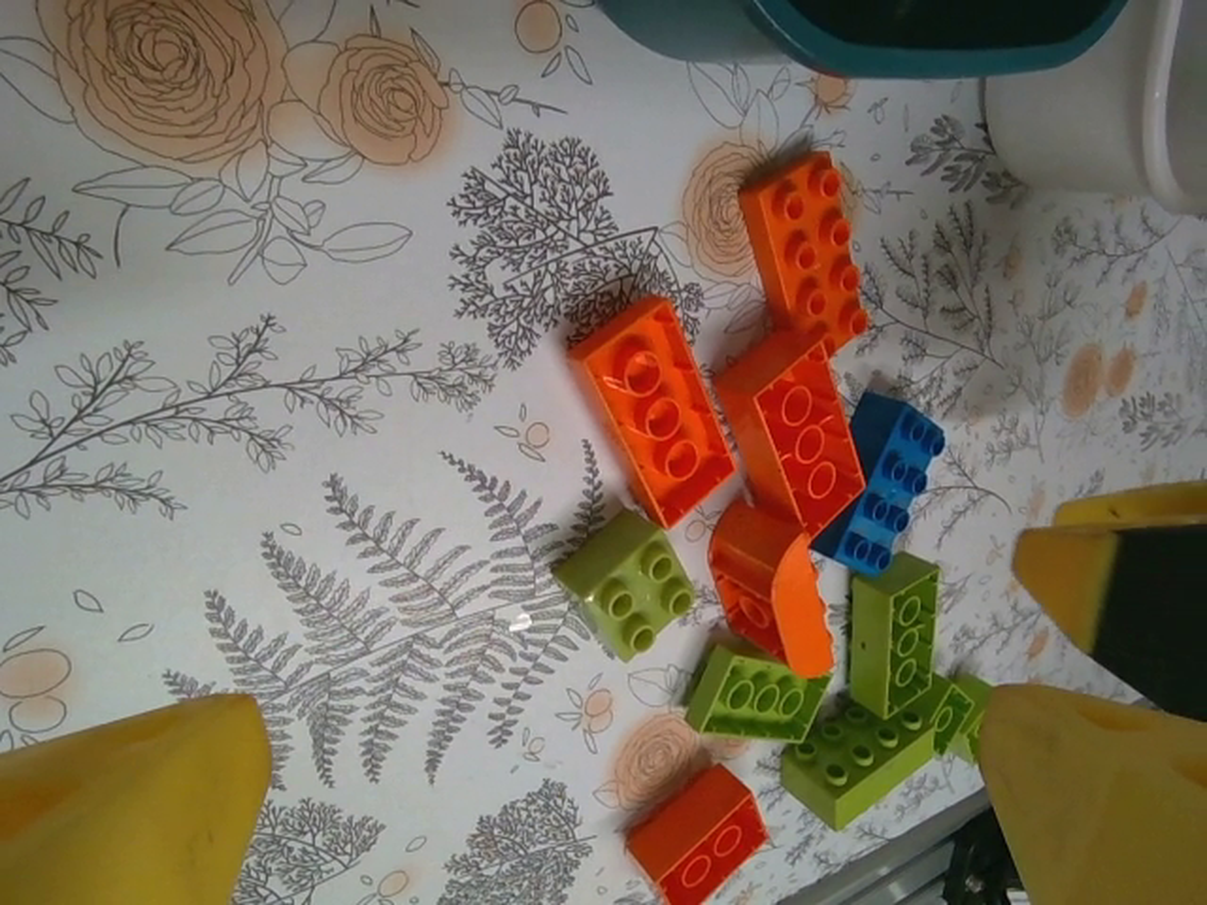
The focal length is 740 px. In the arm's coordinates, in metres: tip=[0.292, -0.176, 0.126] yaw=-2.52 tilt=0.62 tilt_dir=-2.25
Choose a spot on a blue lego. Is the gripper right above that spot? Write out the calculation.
Blue lego: pixel (898, 442)
Going straight down, the gripper lands at: (366, 486)
Gap right in the image: about 0.187 m
Gap up in the image: about -0.017 m (measured in the arm's xy plane; from this camera angle, the point appears above the landing spot)
Image right, in the arm's axes = (cos(yaw), sin(yaw)) = (cos(-2.52), sin(-2.52)) = (-0.813, -0.582)
Image up, in the arm's axes = (-sin(yaw), cos(yaw)) = (0.582, -0.813)
Move = gap right * image right + gap up * image up = 0.187 * (-0.813, -0.582) + (-0.017) * (0.582, -0.813) = (-0.162, -0.095) m
Target = tip + move = (0.292, -0.176) + (-0.162, -0.095) = (0.130, -0.271) m
Distance to move = sqrt((-0.162)^2 + (-0.095)^2) = 0.188 m
Lined up (within 0.02 m)? 0.188 >= 0.02, so no
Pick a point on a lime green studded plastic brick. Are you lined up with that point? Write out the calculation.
Lime green studded plastic brick: pixel (627, 575)
Going straight down, the gripper lands at: (366, 486)
Gap right in the image: about 0.066 m
Gap up in the image: about -0.036 m
Image right, in the arm's axes = (cos(yaw), sin(yaw)) = (cos(-2.52), sin(-2.52)) = (-0.813, -0.582)
Image up, in the arm's axes = (-sin(yaw), cos(yaw)) = (0.582, -0.813)
Move = gap right * image right + gap up * image up = 0.066 * (-0.813, -0.582) + (-0.036) * (0.582, -0.813) = (-0.075, -0.009) m
Target = tip + move = (0.292, -0.176) + (-0.075, -0.009) = (0.217, -0.185) m
Distance to move = sqrt((-0.075)^2 + (-0.009)^2) = 0.076 m
Lined up (within 0.02 m)? 0.076 >= 0.02, so no
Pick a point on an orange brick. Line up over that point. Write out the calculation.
Orange brick: pixel (634, 366)
Going straight down, the gripper lands at: (366, 486)
Gap right in the image: about 0.076 m
Gap up in the image: about 0.022 m
Image right, in the arm's axes = (cos(yaw), sin(yaw)) = (cos(-2.52), sin(-2.52)) = (-0.813, -0.582)
Image up, in the arm's axes = (-sin(yaw), cos(yaw)) = (0.582, -0.813)
Move = gap right * image right + gap up * image up = 0.076 * (-0.813, -0.582) + 0.022 * (0.582, -0.813) = (-0.049, -0.062) m
Target = tip + move = (0.292, -0.176) + (-0.049, -0.062) = (0.243, -0.238) m
Distance to move = sqrt((-0.049)^2 + (-0.062)^2) = 0.079 m
Lined up before the move (within 0.02 m)? 0.079 >= 0.02, so no
